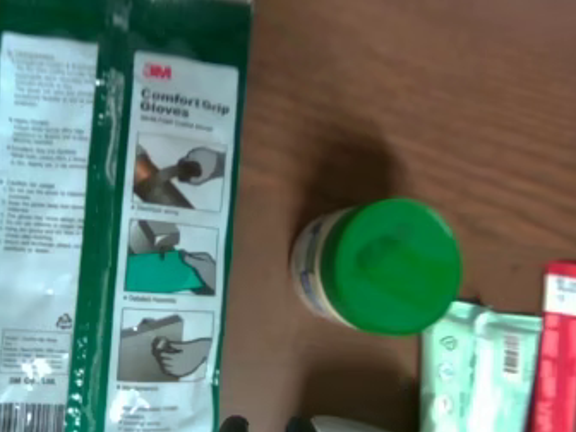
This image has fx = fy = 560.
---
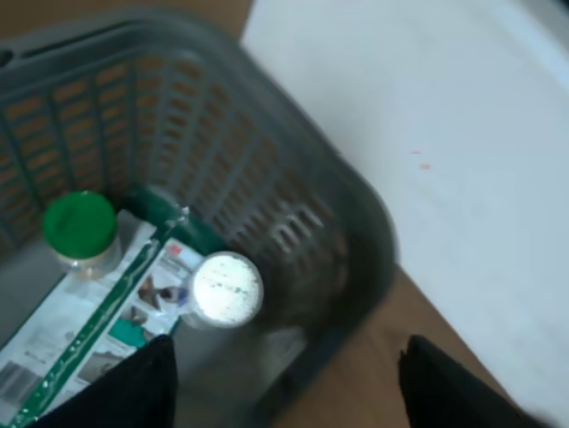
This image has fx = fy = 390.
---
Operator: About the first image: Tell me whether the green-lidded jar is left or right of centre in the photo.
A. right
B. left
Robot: A. right
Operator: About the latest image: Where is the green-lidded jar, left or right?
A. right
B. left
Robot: B. left
